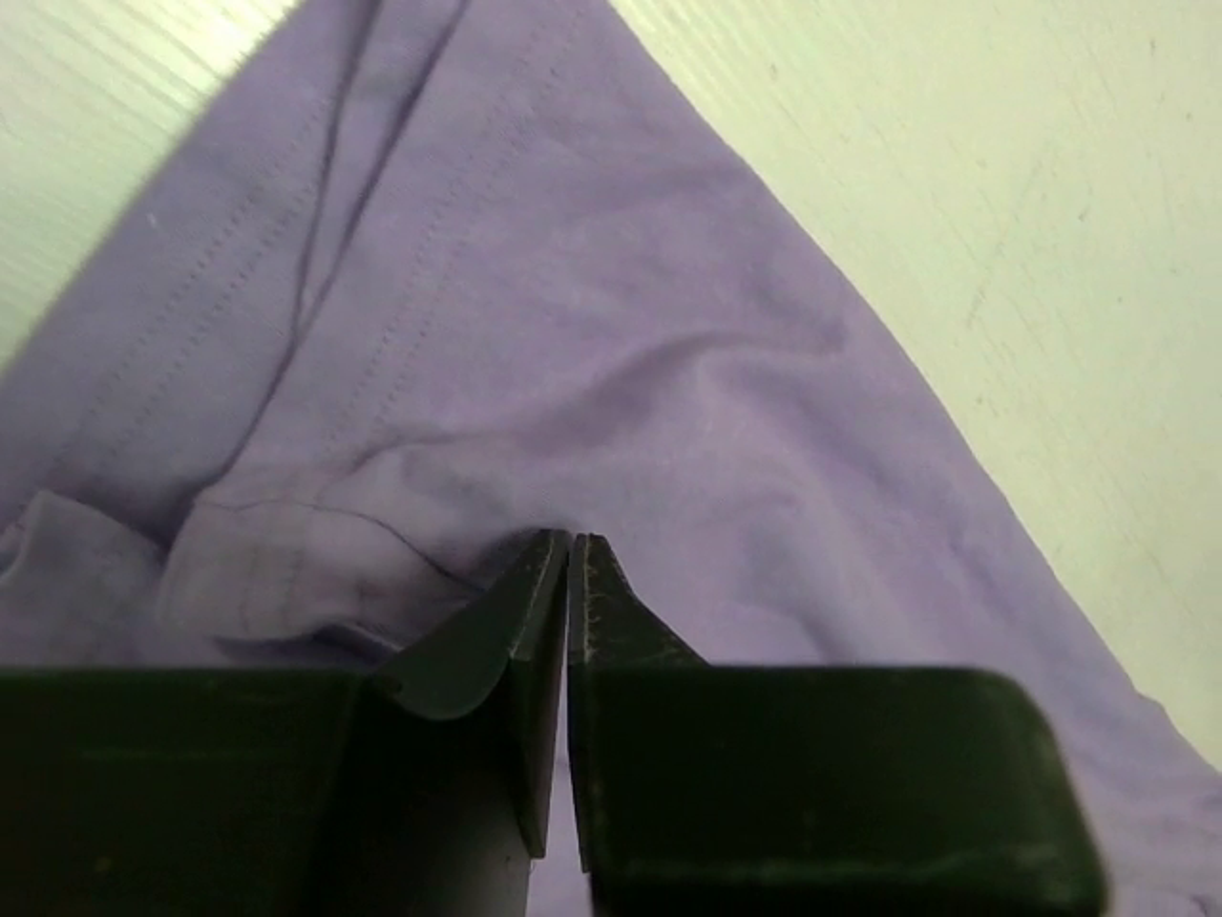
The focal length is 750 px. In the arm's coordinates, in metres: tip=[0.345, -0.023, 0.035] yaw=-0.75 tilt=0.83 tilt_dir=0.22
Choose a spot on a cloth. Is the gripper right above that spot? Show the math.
Cloth: pixel (455, 295)
Where the gripper would land: (535, 529)
Offset right in the image ≈ -0.014 m
Offset up in the image ≈ 0.049 m
Image right, in the arm's axes = (cos(yaw), sin(yaw)) = (cos(-0.75), sin(-0.75)) = (0.732, -0.682)
Image up, in the arm's axes = (-sin(yaw), cos(yaw)) = (0.682, 0.732)
Move = offset right × image right + offset up × image up = -0.014 × (0.732, -0.682) + 0.049 × (0.682, 0.732) = (0.023, 0.045) m
Target = tip + move = (0.345, -0.023) + (0.023, 0.045) = (0.368, 0.022) m
Length of the move = √(0.023² + 0.045²) = 0.051 m
Lined up (within 0.02 m)? 0.051 ≥ 0.02, so no
